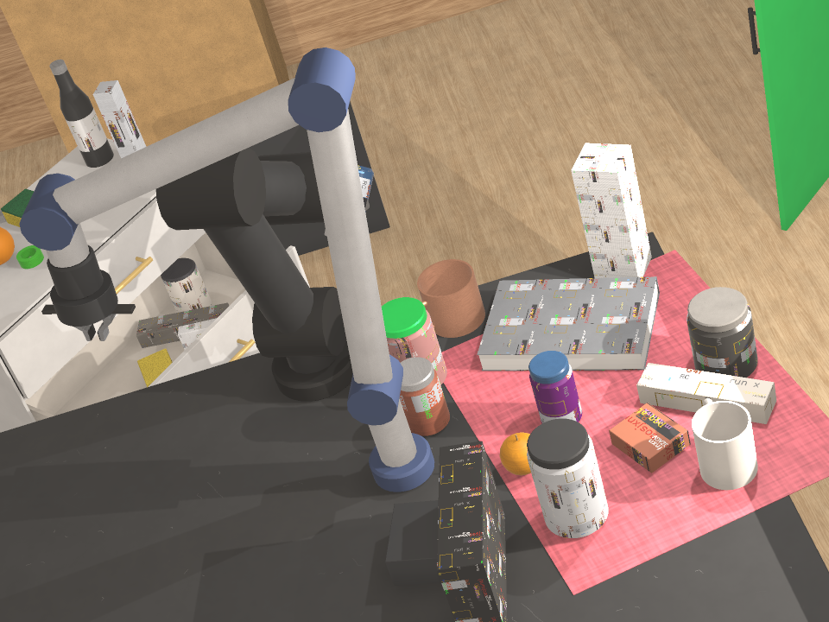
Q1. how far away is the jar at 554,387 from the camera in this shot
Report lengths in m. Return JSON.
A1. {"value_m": 2.18}

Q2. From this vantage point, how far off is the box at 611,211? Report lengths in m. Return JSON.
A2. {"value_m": 2.36}

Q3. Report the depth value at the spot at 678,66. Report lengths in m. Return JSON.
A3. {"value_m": 4.31}

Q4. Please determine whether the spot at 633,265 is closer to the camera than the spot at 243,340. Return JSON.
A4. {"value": true}

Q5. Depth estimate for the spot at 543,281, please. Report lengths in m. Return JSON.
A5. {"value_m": 2.45}

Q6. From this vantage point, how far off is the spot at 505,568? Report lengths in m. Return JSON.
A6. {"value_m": 2.07}

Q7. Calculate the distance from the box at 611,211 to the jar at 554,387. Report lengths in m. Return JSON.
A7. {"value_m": 0.33}

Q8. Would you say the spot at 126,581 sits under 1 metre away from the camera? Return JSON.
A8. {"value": false}

